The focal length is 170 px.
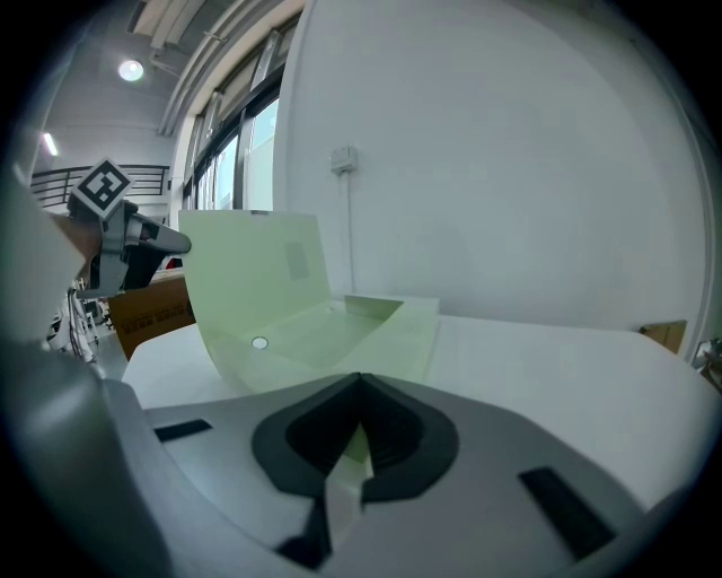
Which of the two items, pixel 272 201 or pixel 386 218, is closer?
pixel 386 218

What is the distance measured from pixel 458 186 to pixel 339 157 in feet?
1.286

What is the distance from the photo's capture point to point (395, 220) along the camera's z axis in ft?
1.588

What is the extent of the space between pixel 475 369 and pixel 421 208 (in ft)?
1.373

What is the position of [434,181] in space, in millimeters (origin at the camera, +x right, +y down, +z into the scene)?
(198, -300, 410)

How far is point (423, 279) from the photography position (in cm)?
48.0

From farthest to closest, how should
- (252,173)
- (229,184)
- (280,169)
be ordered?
(229,184)
(252,173)
(280,169)

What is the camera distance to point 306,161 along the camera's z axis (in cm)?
57.1

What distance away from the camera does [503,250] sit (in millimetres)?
369

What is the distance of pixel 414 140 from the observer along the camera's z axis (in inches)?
15.85

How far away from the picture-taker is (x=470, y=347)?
10.38 inches

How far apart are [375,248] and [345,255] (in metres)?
0.110

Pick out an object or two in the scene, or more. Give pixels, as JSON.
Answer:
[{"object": "raised cover", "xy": [254, 281]}]

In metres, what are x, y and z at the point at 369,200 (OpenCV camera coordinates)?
(0.018, -0.280, 0.505)

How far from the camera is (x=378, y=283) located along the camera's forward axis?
0.547m

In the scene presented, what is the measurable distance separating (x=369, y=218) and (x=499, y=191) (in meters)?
0.383

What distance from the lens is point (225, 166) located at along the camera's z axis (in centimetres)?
136.7

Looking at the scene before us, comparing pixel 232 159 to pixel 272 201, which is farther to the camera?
pixel 232 159
